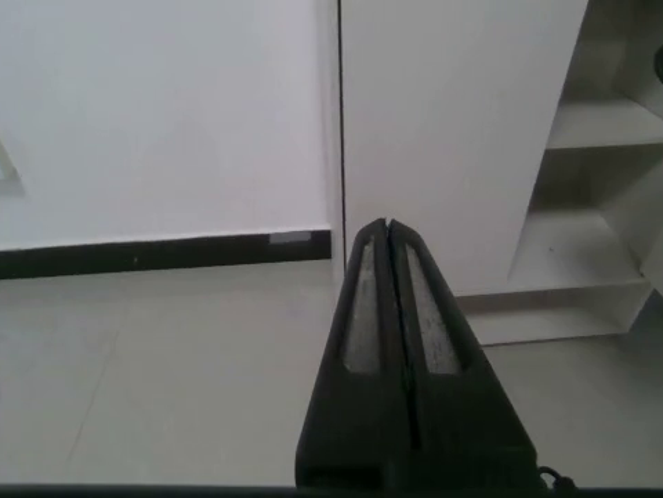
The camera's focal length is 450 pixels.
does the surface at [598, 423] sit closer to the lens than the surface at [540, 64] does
no
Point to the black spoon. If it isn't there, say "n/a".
n/a
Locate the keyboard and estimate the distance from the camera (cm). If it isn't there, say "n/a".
n/a
